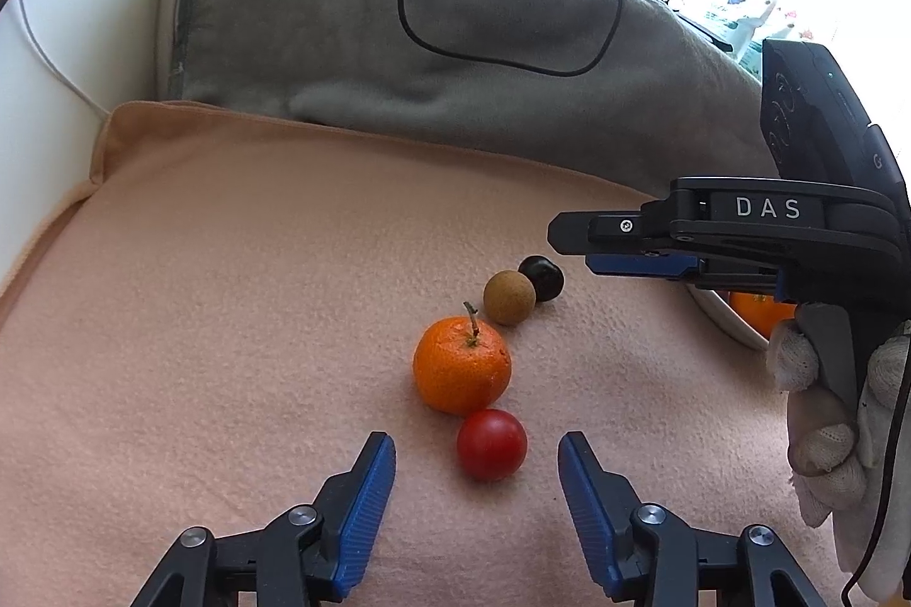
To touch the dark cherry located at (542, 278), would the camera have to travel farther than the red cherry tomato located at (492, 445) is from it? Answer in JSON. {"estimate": "yes"}
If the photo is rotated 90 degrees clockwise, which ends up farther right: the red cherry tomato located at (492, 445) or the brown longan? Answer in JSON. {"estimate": "the brown longan"}
